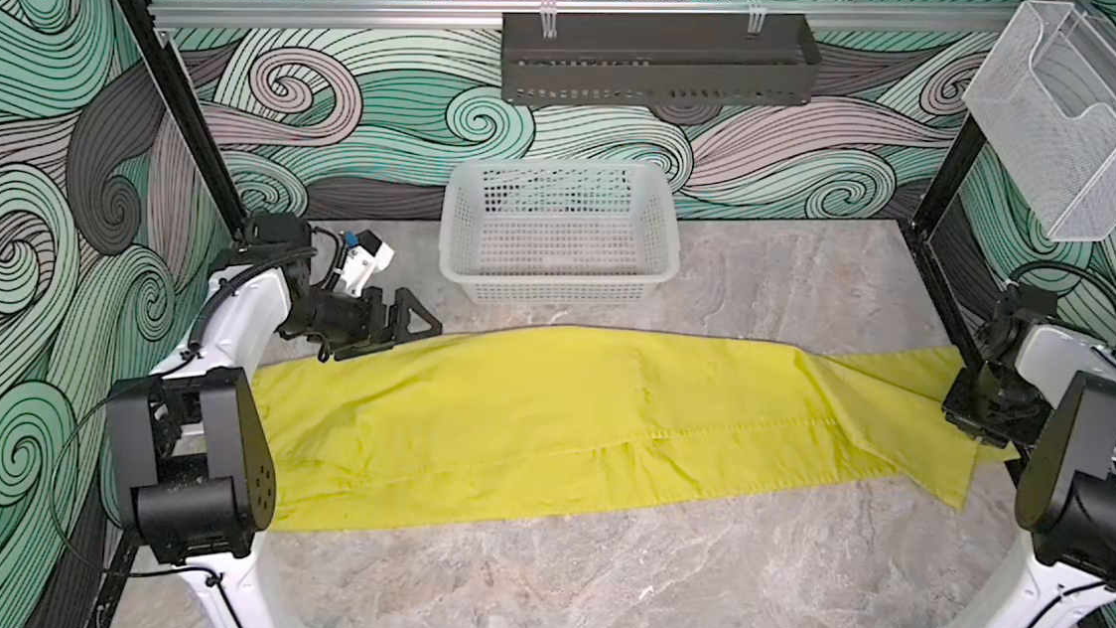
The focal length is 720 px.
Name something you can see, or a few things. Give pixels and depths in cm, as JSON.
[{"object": "white plastic mesh basket", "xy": [519, 234], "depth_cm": 121.4}]
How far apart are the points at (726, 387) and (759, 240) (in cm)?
31.3
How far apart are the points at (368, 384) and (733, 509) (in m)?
0.519
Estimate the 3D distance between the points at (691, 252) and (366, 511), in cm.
64.2
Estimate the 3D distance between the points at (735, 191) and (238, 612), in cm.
96.8
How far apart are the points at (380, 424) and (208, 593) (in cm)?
42.6
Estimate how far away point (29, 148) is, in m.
0.780
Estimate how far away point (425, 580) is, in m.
0.860
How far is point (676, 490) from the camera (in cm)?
92.6
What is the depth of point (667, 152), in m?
1.180
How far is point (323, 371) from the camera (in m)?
1.013
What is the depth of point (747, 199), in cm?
124.3
